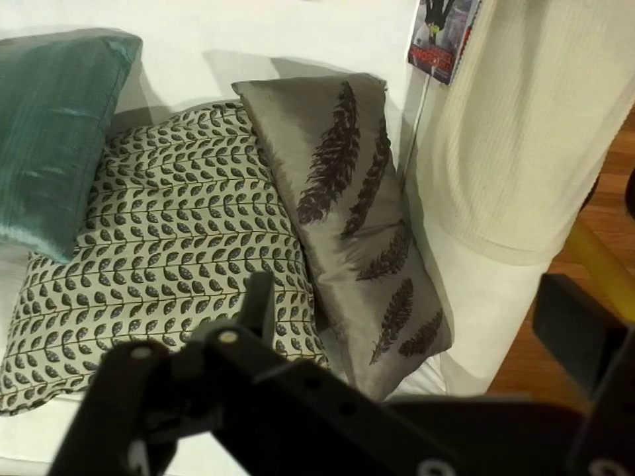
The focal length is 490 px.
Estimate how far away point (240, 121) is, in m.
0.743
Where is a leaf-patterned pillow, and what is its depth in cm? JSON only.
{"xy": [168, 218], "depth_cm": 65.2}
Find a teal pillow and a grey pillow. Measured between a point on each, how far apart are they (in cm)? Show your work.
Teal pillow: at (3, 139), depth ≈ 57.7 cm
Grey pillow: at (340, 254), depth ≈ 69.5 cm
Offset in the image plane ≈ 43.1 cm
Depth offset = 69.5 − 57.7 = 11.8 cm
Distance = √(offset in the image plane² + depth offset²) = √(43.1² + 11.8²) = 44.7 cm
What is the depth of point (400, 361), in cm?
69.9
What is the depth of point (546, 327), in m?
0.153
